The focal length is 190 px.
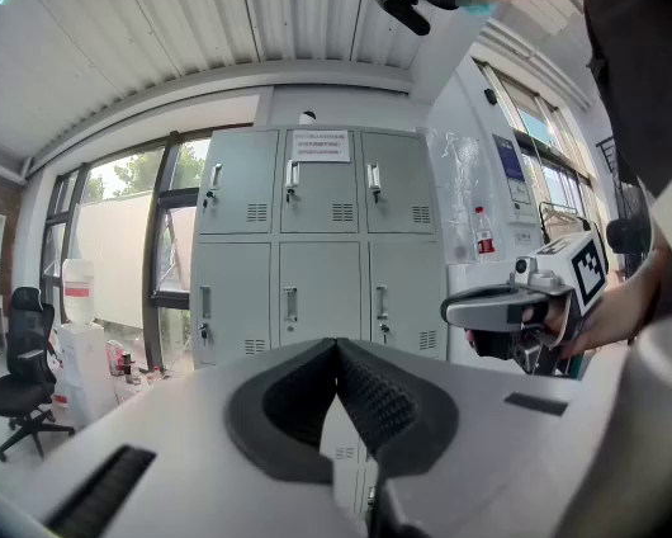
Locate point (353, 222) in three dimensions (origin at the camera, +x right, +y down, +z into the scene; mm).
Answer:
(58, -155, 627)

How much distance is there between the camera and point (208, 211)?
0.581 metres

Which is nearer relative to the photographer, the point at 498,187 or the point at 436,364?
the point at 436,364

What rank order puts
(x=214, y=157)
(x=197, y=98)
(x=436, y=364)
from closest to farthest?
(x=436, y=364), (x=214, y=157), (x=197, y=98)

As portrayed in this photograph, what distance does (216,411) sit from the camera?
44mm

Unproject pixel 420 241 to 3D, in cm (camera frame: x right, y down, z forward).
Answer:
(30.0, -9.3, 64.5)

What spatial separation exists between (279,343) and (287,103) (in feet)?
5.042

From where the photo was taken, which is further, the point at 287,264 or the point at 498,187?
the point at 498,187

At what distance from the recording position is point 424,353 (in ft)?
2.077

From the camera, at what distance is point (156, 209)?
1.216 m

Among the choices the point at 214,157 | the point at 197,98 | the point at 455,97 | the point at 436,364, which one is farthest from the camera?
the point at 455,97

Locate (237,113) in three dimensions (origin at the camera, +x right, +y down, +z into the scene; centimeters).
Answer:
(-83.1, -129.3, 118.9)

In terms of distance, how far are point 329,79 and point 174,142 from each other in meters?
1.521

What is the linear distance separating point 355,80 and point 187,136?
1623mm

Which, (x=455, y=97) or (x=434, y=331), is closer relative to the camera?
(x=434, y=331)

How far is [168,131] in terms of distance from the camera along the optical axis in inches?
46.32

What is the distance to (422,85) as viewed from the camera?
102.2 centimetres

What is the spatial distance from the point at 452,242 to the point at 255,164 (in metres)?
0.859

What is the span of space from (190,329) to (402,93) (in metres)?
2.058

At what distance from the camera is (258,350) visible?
58.7 cm

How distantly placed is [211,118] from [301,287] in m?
1.767

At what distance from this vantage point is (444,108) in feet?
3.897

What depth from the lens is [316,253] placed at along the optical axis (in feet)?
2.013
